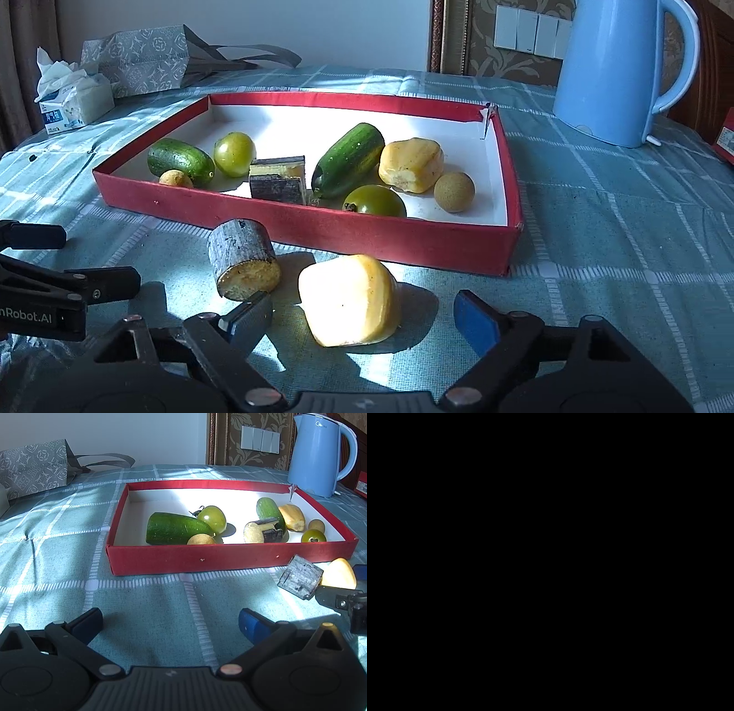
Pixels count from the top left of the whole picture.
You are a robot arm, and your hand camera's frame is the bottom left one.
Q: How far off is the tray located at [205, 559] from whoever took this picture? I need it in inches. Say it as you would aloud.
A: seven inches
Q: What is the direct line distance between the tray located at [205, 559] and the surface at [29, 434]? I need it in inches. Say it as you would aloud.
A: thirty-two inches
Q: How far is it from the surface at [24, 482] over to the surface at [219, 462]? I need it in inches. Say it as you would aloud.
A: twenty-four inches
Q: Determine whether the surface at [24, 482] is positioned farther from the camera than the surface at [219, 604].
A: yep
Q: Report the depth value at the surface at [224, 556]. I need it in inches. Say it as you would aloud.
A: seven inches
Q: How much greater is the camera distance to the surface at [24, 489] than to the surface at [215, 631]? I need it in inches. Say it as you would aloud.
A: eight inches
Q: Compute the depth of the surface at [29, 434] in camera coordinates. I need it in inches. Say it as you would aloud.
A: nineteen inches
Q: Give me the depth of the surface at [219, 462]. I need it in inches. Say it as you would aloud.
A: twenty-six inches
